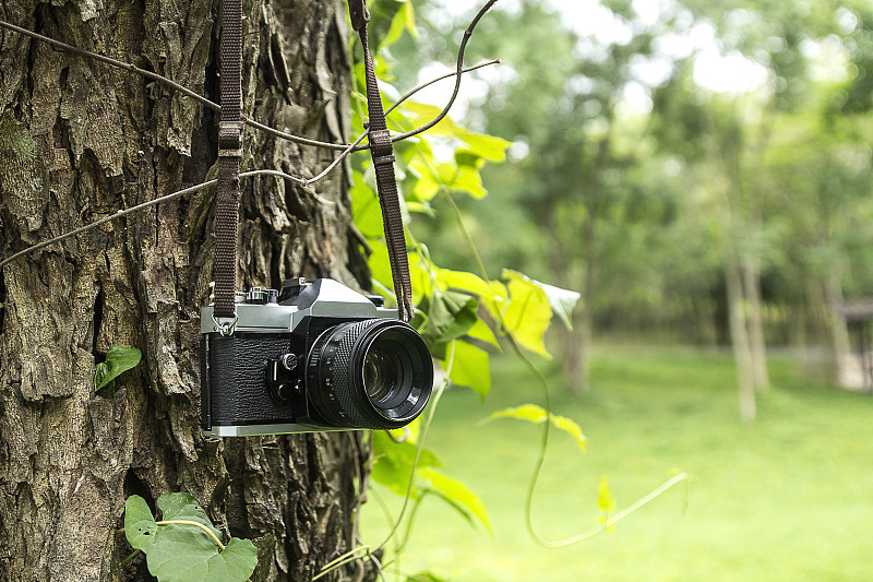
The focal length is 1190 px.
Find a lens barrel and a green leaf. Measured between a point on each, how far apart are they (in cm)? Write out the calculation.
Lens barrel: at (369, 373), depth ≈ 71.3 cm
Green leaf: at (199, 557), depth ≈ 68.5 cm
Gap across the image ≈ 14.1 cm
Depth gap = 71.3 - 68.5 = 2.8 cm
Total distance = √(gap across the image² + depth gap²) = √(14.1² + 2.8²) = 14.4 cm
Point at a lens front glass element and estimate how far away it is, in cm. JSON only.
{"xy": [381, 372], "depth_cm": 71.6}
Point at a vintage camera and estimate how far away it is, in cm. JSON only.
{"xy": [309, 364], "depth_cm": 70.7}
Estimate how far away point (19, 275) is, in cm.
71.3
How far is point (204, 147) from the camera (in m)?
0.76
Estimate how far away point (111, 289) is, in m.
0.73
